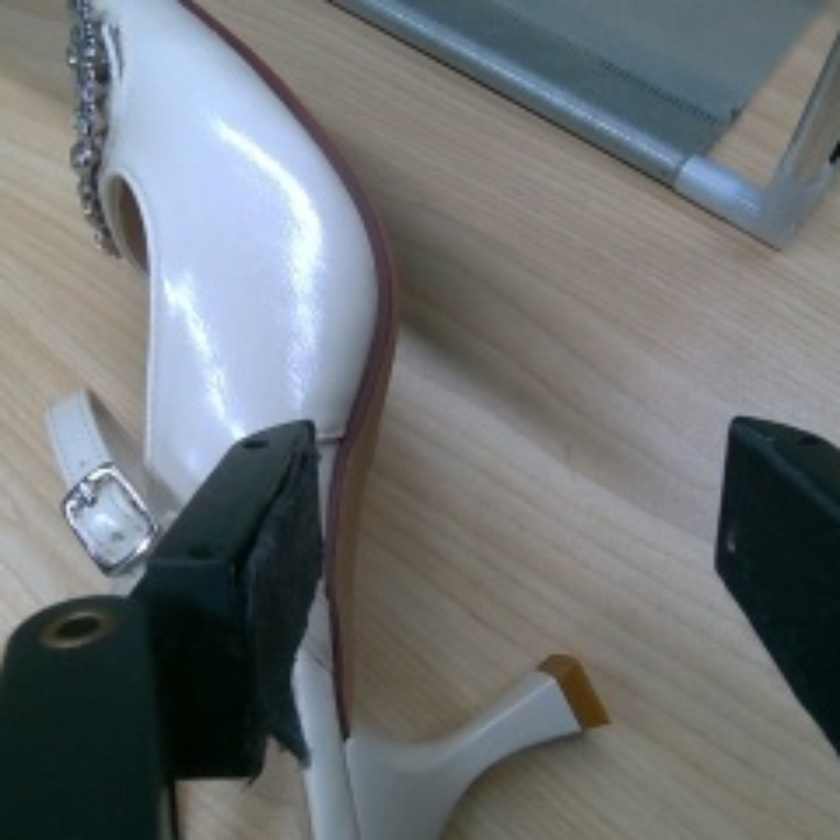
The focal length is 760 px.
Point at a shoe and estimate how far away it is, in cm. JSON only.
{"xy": [225, 201], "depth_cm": 14.4}
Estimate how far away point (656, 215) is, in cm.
22.2
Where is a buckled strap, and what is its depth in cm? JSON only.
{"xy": [110, 502], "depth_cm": 12.5}
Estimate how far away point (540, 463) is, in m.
0.198
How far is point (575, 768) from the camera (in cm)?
17.2
